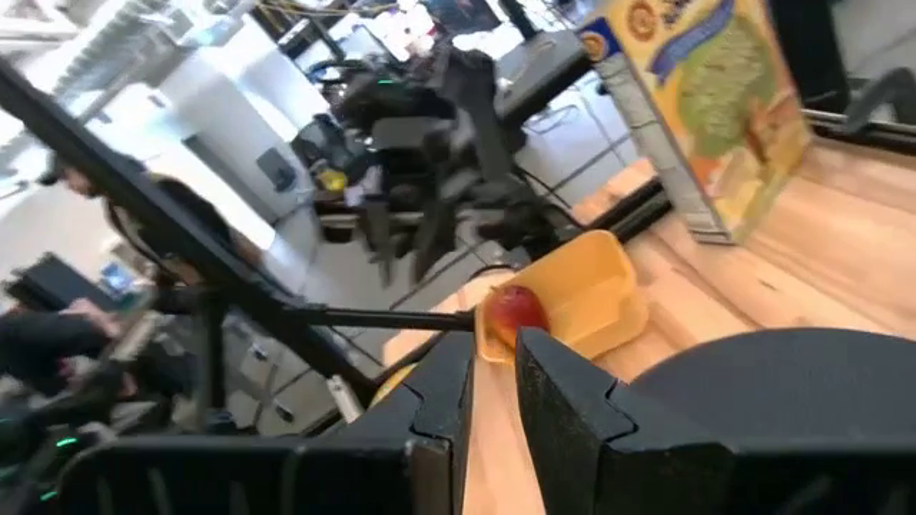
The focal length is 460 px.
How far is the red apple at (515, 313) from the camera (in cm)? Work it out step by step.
Real span ≈ 7.5 cm
Endpoints: (488, 326), (540, 302)
Span in the image = √((540 − 488)² + (326 − 302)²) = 57 px
Distance from the camera = focal length × real span / span in the image = 460 × 7.5 / 57 = 60.5 cm
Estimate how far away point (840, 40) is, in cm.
130.2
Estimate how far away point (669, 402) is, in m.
0.45
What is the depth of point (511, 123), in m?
1.05
